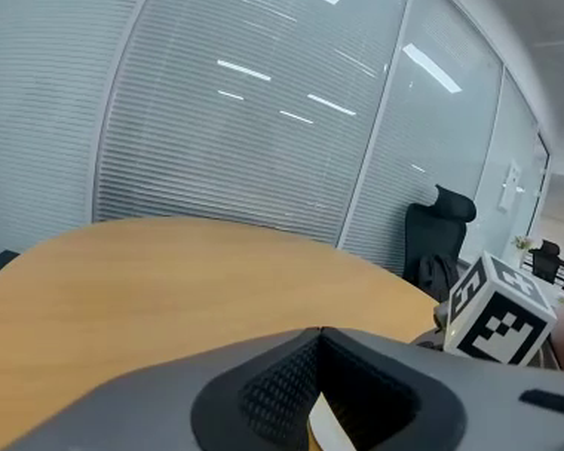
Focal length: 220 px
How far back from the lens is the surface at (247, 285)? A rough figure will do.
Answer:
47 centimetres
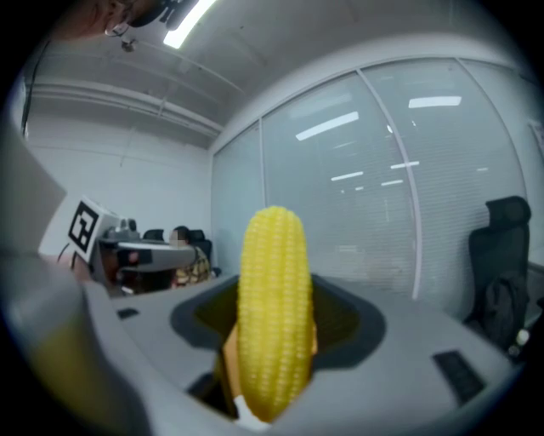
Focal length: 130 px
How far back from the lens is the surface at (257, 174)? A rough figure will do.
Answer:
125 centimetres
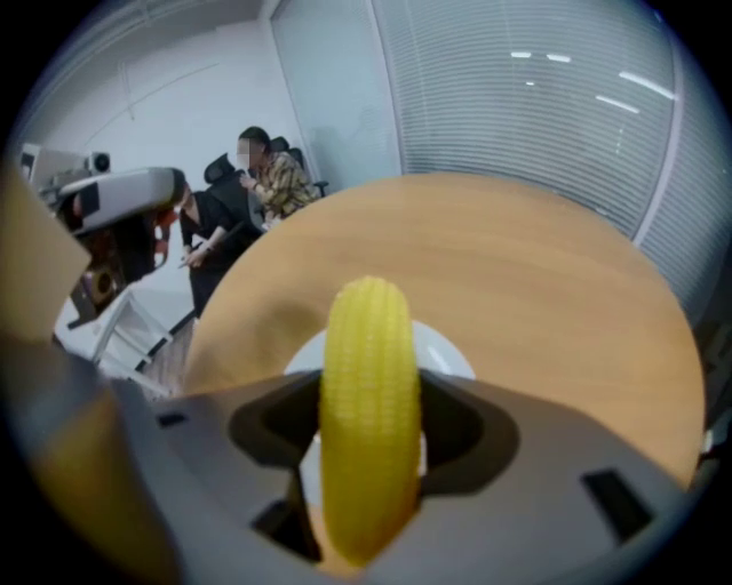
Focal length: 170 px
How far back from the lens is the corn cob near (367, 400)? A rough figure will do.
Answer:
7 centimetres
